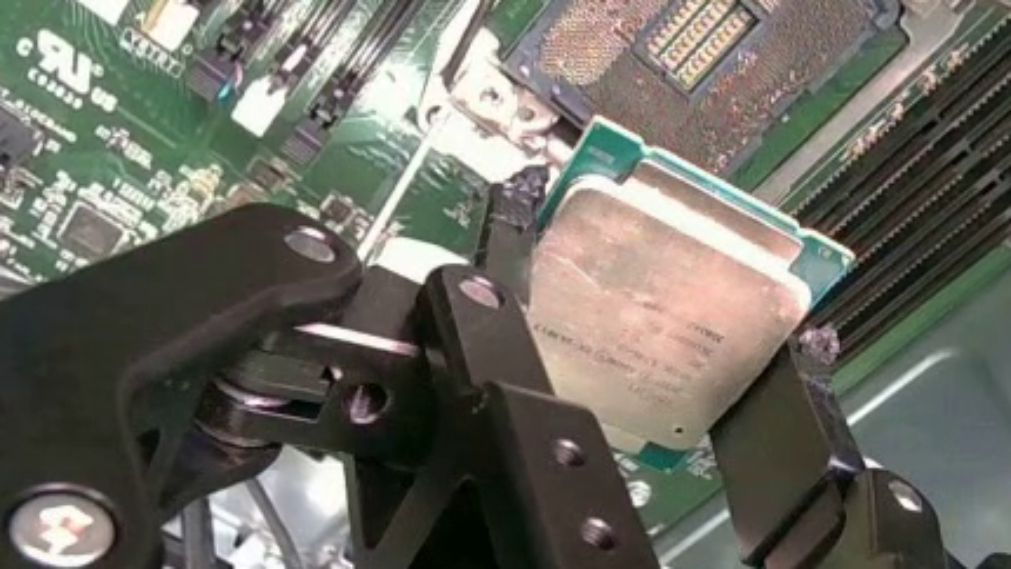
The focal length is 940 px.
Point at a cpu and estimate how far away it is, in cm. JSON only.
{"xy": [666, 325], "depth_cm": 14.7}
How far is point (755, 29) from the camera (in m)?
0.18
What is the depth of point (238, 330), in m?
0.09
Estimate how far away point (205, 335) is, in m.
0.09
